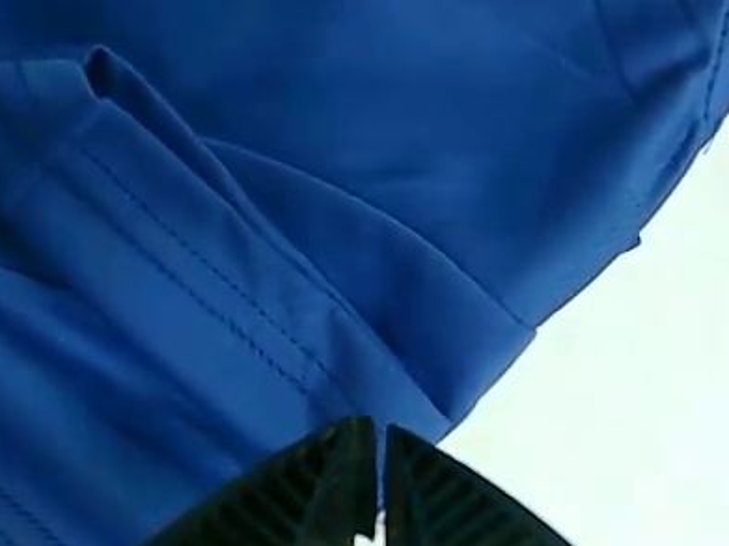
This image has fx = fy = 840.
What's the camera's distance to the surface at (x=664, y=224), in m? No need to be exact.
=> Roughly 0.18 meters
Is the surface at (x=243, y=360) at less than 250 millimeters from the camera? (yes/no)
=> Yes
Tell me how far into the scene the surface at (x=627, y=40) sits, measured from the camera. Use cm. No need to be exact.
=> Roughly 16 centimeters
